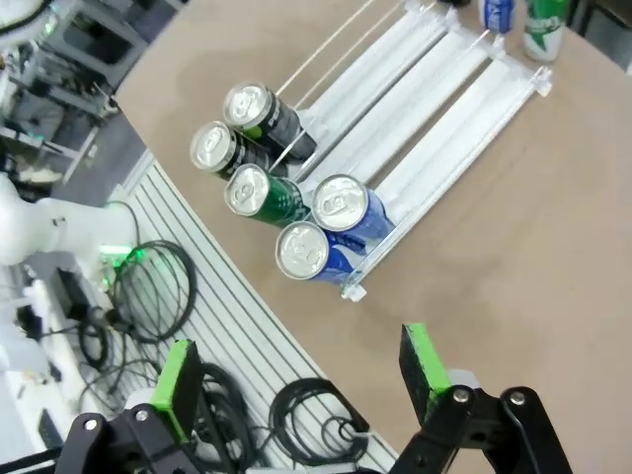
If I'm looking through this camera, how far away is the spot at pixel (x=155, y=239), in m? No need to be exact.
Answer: Close to 0.77 m.
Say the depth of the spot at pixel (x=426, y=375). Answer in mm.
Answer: 106 mm or so.
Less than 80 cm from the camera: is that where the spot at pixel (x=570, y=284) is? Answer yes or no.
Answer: Yes
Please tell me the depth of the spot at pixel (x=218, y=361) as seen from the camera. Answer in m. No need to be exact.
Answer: It's about 0.67 m away.
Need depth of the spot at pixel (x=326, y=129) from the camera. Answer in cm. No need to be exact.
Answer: I'd say 46 cm.
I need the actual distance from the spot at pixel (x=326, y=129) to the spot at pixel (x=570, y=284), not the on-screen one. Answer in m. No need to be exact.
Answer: roughly 0.36 m
